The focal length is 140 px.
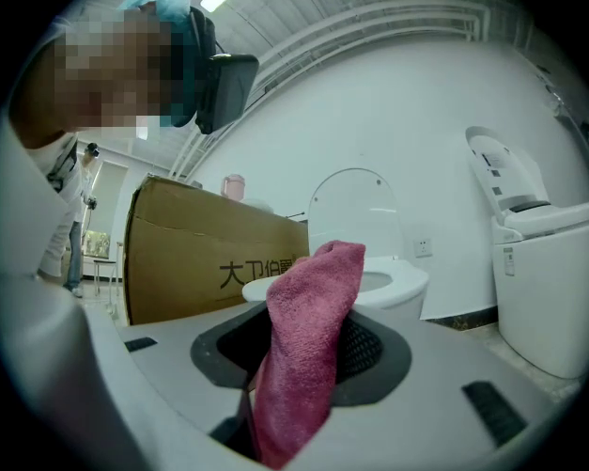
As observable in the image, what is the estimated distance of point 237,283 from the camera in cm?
40.8

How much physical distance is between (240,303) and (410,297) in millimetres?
425

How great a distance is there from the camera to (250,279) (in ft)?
1.471

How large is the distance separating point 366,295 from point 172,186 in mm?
450

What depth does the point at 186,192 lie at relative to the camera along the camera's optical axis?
1.024 feet

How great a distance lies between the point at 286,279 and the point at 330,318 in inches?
1.45

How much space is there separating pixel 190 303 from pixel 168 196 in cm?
26.6

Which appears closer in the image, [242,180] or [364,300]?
[364,300]

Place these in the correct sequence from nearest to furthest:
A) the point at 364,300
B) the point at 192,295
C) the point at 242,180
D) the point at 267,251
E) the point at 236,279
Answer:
1. the point at 364,300
2. the point at 192,295
3. the point at 236,279
4. the point at 267,251
5. the point at 242,180

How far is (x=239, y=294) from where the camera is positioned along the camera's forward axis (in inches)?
15.87

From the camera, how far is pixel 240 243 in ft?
1.458

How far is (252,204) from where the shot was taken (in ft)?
1.683

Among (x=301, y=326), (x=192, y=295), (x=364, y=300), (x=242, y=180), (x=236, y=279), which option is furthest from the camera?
(x=242, y=180)

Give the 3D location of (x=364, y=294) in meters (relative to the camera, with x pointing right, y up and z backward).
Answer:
(0.072, -0.061, -0.131)

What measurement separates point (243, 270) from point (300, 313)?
397 mm

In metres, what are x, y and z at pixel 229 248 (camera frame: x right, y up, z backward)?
(-0.197, -0.040, -0.410)

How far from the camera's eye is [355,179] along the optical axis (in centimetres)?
52.0

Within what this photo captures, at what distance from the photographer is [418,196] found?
2.038ft

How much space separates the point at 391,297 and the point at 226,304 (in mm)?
405

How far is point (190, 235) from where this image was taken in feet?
1.051

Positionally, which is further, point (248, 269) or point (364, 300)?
point (248, 269)

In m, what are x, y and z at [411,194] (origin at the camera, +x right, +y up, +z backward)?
(0.660, 0.231, -0.642)
